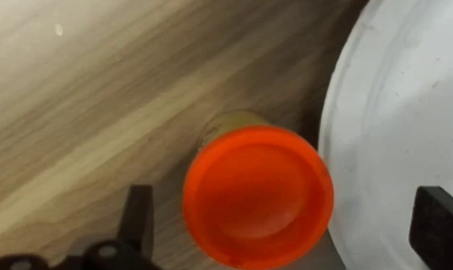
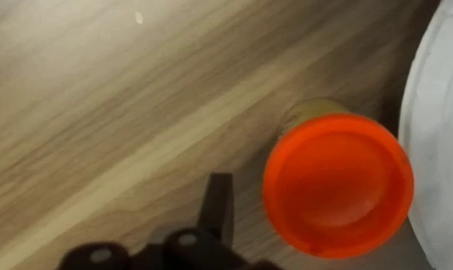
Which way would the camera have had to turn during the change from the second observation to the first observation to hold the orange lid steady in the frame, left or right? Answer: left
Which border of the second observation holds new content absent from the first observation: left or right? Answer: left
